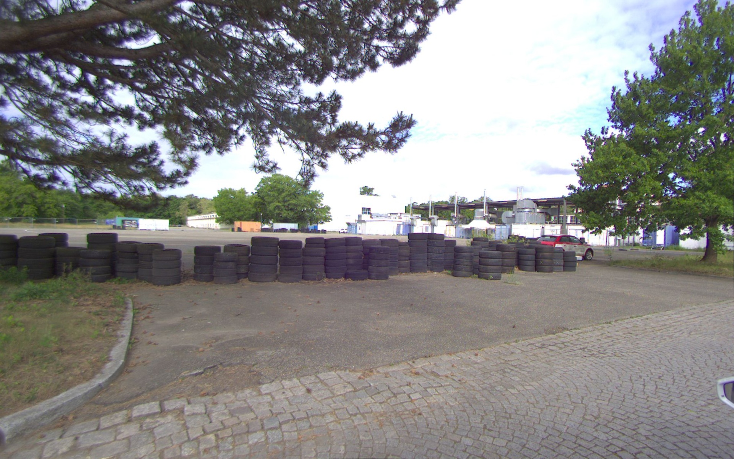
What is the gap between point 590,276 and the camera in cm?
1272

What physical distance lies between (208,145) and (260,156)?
5653 mm

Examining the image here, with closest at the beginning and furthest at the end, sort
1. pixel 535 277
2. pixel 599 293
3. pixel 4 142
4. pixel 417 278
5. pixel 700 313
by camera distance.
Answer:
pixel 4 142
pixel 700 313
pixel 599 293
pixel 417 278
pixel 535 277

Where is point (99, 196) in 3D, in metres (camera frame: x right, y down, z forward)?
(-7.43, -0.96, 10.36)

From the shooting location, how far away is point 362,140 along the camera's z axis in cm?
627

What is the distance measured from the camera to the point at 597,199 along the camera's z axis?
18202 mm

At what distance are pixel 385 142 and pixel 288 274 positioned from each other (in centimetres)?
503

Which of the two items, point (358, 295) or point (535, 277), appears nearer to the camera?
point (358, 295)

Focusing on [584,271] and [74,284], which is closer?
[74,284]

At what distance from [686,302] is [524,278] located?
3.81 m

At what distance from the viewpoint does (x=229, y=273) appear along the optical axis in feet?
31.1

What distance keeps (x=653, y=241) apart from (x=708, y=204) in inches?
1630

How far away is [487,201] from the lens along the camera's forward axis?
238 ft

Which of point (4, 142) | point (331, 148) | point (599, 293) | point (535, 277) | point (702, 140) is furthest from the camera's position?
point (702, 140)

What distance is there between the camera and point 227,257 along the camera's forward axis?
941 cm

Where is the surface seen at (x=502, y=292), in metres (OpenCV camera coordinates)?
(3.10, 1.35, 8.81)

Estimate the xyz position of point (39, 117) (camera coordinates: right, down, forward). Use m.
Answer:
(-5.34, -1.78, 6.08)

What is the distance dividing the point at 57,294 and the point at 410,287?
6.73 metres

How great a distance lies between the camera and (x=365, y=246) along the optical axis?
1141 cm

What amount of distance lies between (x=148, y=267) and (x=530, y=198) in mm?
62459

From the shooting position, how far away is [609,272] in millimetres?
14319

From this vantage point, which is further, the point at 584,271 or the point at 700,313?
the point at 584,271

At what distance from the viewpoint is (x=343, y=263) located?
11221 mm
